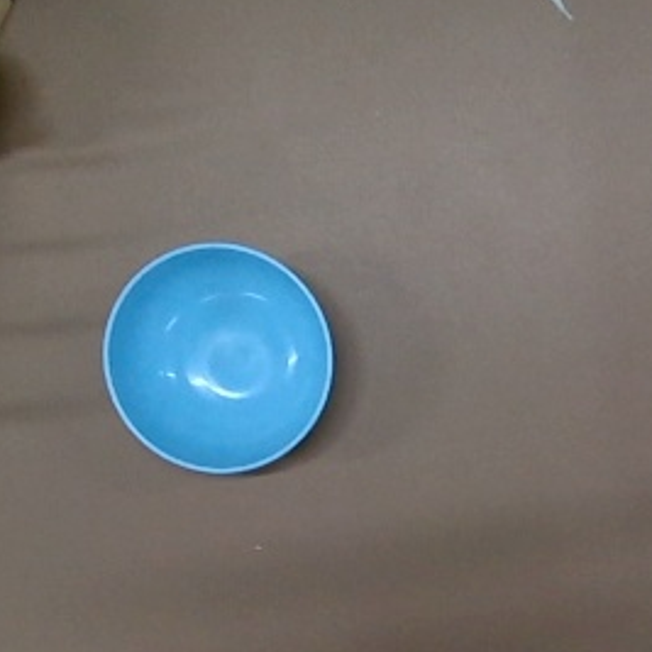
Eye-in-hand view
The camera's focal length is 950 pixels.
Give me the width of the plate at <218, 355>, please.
13.4 cm
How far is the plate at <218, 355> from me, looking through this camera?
58.9 cm
